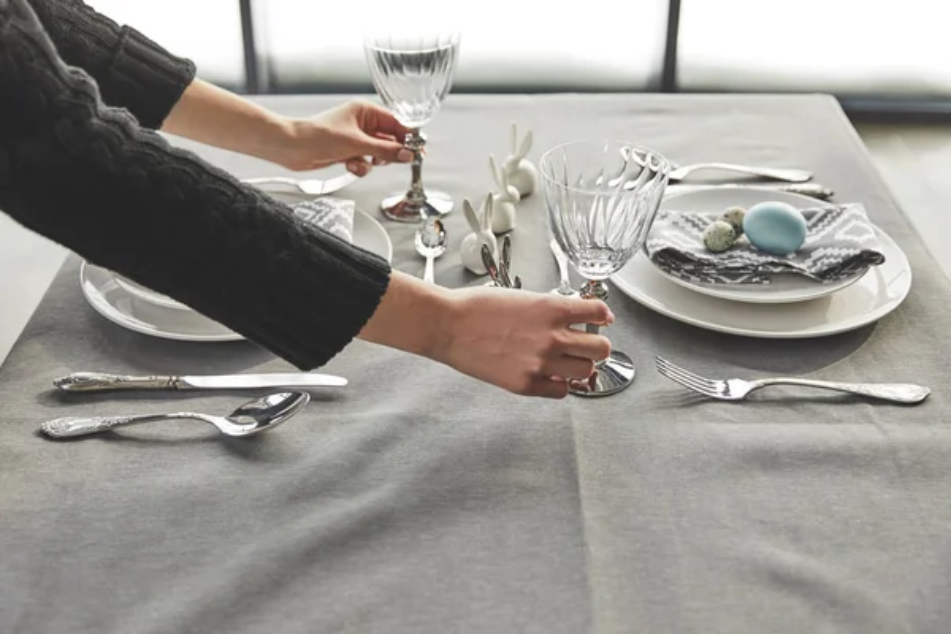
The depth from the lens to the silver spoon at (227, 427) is 123.8 cm.
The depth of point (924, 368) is 131.5 cm.
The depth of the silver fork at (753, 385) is 128.6 cm.
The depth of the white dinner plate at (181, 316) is 136.7 cm.
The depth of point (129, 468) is 120.4 cm.
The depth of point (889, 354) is 133.4 cm.
